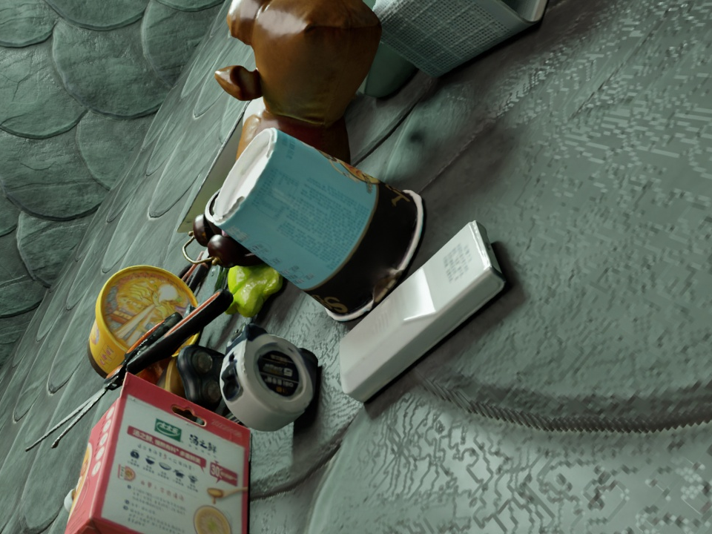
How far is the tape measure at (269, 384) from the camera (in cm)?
47.7
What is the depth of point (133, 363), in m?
0.622
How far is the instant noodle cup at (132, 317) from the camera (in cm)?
79.2
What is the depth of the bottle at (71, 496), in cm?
70.6
